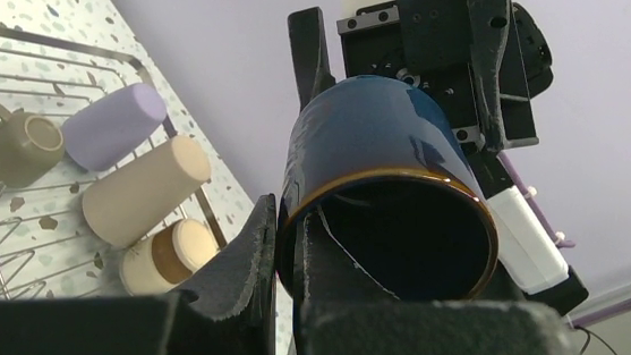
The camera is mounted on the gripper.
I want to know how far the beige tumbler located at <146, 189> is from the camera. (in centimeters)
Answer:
Approx. 47.1 cm.
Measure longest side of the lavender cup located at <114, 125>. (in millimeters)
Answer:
Approx. 122 mm.
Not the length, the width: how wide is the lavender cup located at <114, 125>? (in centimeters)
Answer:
Approx. 6.8 cm.
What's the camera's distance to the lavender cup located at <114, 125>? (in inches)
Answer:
Approx. 19.5 in.
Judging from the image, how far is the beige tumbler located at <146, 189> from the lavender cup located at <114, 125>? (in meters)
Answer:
Approx. 0.087 m.
